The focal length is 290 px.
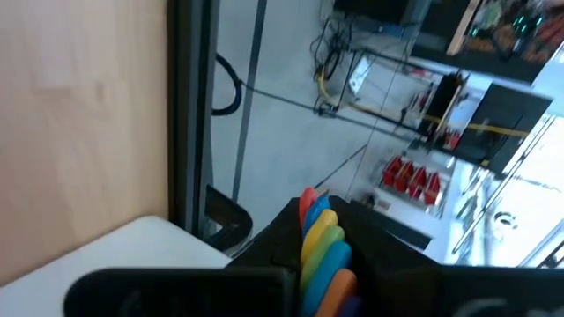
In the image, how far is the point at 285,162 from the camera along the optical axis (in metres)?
2.352

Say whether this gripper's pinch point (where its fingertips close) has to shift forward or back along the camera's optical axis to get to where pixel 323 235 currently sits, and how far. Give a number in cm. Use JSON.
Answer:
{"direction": "back", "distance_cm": 3.3}

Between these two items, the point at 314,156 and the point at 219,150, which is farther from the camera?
the point at 314,156

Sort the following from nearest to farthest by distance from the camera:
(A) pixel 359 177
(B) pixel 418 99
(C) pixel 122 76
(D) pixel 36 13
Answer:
(D) pixel 36 13 → (C) pixel 122 76 → (B) pixel 418 99 → (A) pixel 359 177

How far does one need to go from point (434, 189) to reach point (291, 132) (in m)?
3.531

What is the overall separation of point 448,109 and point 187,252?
240.3 cm

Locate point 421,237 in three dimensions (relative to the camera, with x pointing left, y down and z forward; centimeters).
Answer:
(-229.1, 127.1, 468.8)

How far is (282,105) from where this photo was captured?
1926 mm

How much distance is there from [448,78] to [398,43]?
57.6 centimetres

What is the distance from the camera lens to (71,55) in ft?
0.390

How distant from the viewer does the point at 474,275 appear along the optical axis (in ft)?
0.112

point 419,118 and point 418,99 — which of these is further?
point 418,99

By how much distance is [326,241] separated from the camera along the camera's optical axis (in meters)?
0.074

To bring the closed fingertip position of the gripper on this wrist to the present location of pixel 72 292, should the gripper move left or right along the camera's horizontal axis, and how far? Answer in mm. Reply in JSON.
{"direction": "left", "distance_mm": 37}

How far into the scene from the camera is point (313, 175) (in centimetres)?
312.1

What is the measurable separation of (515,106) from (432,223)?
315.8 centimetres

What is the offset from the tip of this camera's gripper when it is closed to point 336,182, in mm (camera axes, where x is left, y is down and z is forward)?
(-728, 290, 3881)

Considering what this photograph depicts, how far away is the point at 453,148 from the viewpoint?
2203 mm

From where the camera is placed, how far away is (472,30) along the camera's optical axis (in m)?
1.952

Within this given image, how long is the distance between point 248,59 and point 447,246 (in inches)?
171.01

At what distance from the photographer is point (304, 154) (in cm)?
263.2

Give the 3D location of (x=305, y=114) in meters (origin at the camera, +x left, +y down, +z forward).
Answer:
(-0.175, -0.373, 2.279)

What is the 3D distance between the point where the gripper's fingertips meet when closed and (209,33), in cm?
11.1

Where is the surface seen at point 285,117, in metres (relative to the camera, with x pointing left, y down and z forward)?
(-0.012, -0.308, 2.034)

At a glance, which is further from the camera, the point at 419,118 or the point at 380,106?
the point at 380,106

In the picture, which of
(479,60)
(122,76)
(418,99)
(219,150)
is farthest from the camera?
(418,99)

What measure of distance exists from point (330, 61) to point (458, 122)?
42.70 inches
